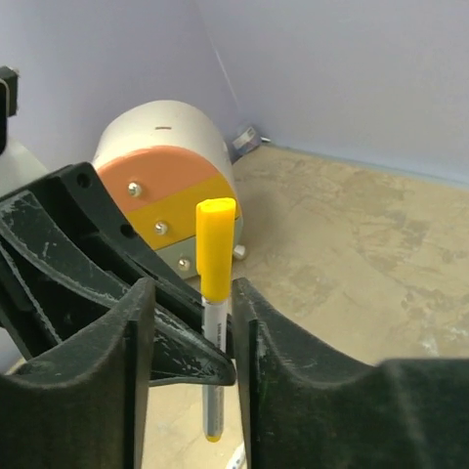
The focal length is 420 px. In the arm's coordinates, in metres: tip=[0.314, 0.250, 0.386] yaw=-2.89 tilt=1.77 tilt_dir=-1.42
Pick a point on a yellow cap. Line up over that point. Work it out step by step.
Yellow cap: pixel (216, 209)
Spot straight below the gripper: (213, 314)
Offset right in the image ≈ 0.019 m
Offset up in the image ≈ 0.009 m
Image right, in the arm's axes = (cos(yaw), sin(yaw)) = (cos(-2.89), sin(-2.89)) = (-0.969, -0.249)
Image up, in the arm's axes = (-sin(yaw), cos(yaw)) = (0.249, -0.969)
Move = offset right * image right + offset up * image up = 0.019 * (-0.969, -0.249) + 0.009 * (0.249, -0.969) = (-0.016, -0.013) m
New position = tip + move = (0.314, 0.250) + (-0.016, -0.013) = (0.298, 0.237) m
Length of the move = sqrt((-0.016)^2 + (-0.013)^2) = 0.021 m
Already lined up (within 0.02 m)? 0.021 >= 0.02, so no
